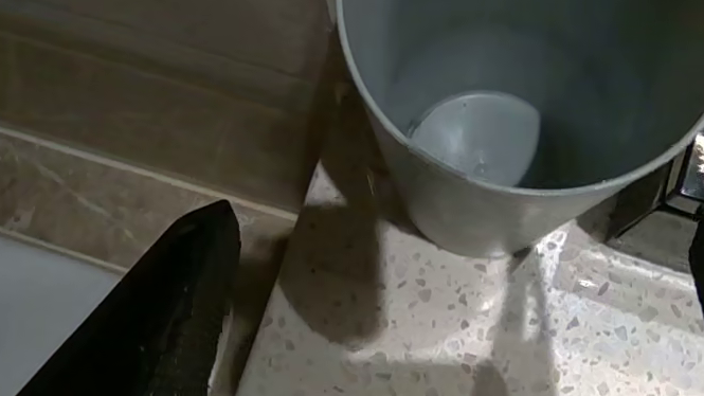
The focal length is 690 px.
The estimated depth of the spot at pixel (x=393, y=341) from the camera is 223 mm.
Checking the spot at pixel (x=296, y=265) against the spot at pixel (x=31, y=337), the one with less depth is the spot at pixel (x=296, y=265).
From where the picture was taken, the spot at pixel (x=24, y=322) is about 486 mm away.
